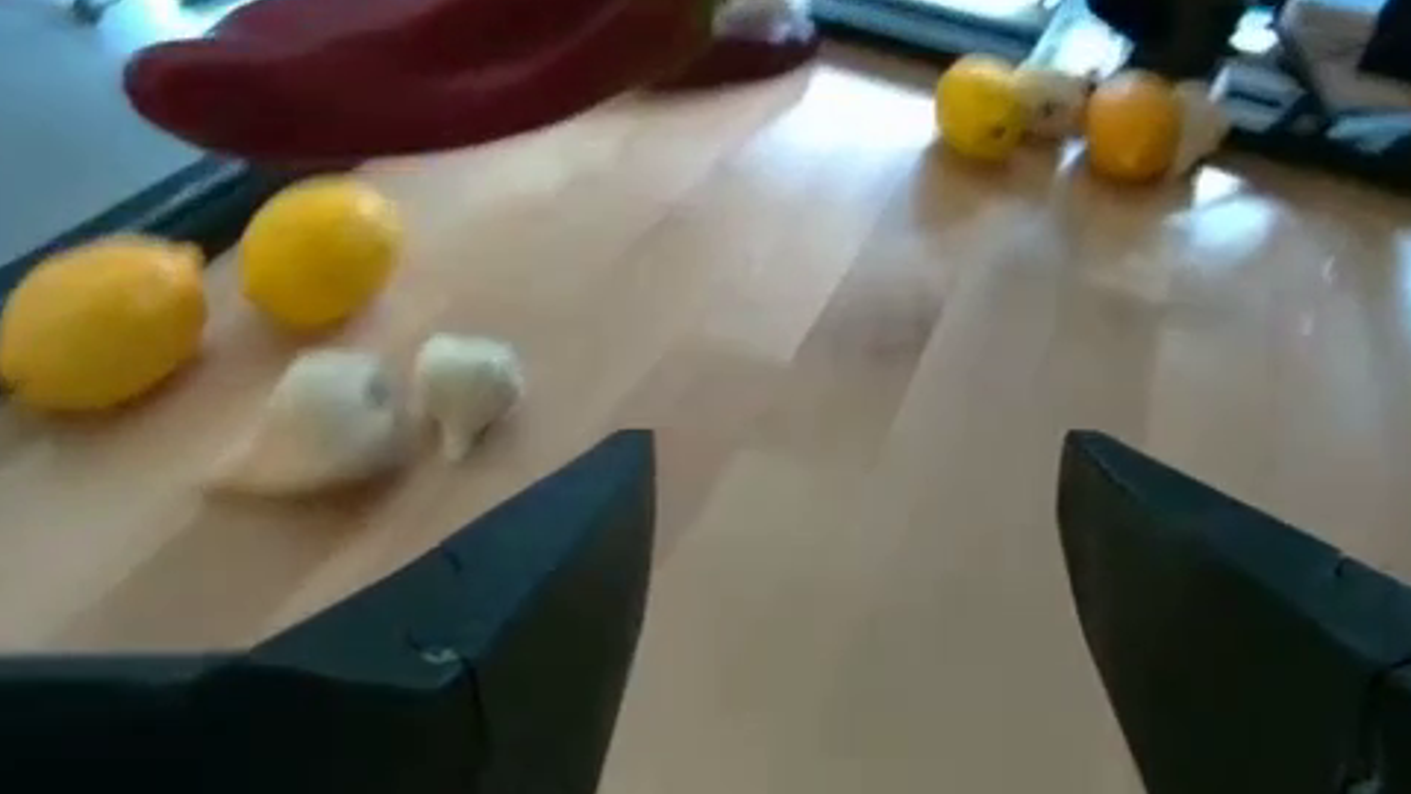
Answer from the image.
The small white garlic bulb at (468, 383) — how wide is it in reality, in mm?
34 mm
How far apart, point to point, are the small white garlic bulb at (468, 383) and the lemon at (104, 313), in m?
0.12 m
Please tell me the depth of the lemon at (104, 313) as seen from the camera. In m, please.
0.31 m
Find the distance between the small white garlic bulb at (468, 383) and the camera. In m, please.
0.33 m
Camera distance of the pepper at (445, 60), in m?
0.19 m
